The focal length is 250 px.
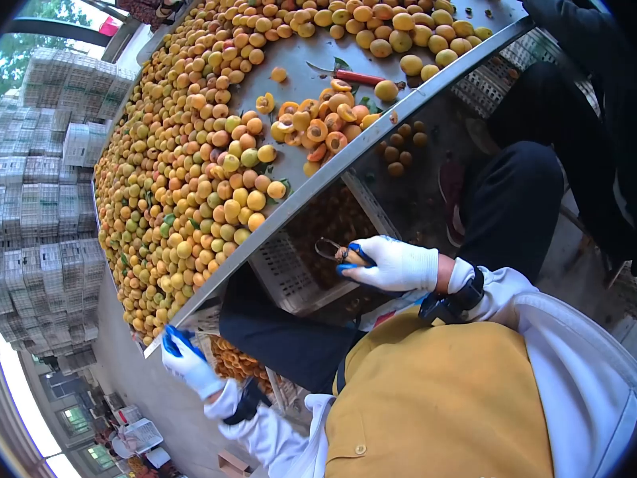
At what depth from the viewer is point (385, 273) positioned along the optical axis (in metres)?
0.301

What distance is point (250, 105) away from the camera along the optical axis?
49.1 centimetres

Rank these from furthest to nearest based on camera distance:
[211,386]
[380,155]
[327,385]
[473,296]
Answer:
[380,155]
[327,385]
[211,386]
[473,296]

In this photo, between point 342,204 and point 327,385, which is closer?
point 327,385

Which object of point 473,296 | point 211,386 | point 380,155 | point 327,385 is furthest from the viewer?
point 380,155

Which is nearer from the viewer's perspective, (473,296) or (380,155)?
(473,296)

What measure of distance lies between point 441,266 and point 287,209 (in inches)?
10.11

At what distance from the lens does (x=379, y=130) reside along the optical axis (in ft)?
1.119

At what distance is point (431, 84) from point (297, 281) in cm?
66.5

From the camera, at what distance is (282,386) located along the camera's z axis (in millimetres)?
734

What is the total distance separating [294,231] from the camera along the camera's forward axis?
34.60 inches

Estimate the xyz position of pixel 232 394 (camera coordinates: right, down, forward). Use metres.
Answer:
(-0.141, 0.256, 0.326)

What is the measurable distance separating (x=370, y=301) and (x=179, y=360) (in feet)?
2.228

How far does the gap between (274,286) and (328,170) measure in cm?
40.9

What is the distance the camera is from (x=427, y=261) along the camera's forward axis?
285 millimetres

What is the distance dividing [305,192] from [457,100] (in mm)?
690

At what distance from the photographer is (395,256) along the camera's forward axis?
0.302 metres

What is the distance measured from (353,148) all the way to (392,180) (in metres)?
0.443

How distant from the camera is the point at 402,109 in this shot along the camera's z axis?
0.320 meters

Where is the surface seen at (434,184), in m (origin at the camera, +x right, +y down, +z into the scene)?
(0.372, -0.174, 0.709)

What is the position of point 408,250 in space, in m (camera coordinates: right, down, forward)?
(0.117, 0.015, 0.301)

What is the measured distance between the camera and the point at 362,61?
0.383m

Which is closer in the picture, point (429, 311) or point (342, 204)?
point (429, 311)
